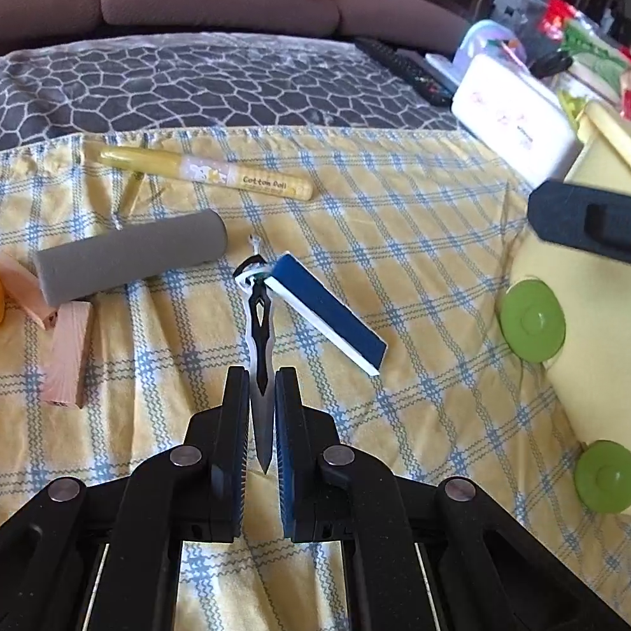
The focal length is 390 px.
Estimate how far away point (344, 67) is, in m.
0.454
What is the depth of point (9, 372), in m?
0.155
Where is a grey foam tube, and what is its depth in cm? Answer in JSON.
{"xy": [77, 269], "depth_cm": 16.7}
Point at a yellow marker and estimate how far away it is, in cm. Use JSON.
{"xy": [162, 163], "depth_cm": 24.3}
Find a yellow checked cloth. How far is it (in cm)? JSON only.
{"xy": [409, 226], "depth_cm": 27.3}
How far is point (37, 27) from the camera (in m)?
0.663
